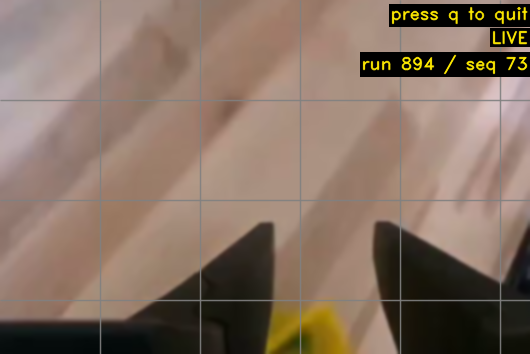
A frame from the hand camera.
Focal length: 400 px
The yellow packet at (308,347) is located 148 millimetres from the end effector's fingertips.
